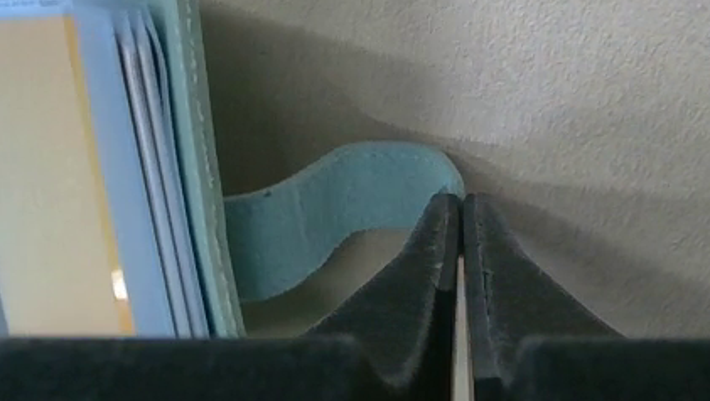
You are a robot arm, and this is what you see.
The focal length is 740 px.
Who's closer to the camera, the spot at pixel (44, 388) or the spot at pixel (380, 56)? The spot at pixel (44, 388).
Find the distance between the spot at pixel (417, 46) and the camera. Approximately 6.0 inches.
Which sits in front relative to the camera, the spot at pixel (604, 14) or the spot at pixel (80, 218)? The spot at pixel (604, 14).
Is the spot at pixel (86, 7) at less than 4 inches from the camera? No.
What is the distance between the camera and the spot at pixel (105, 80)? Approximately 6.0 inches.
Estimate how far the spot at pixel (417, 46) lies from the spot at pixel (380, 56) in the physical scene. Approximately 0.4 inches.
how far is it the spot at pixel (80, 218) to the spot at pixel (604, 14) Approximately 4.6 inches.
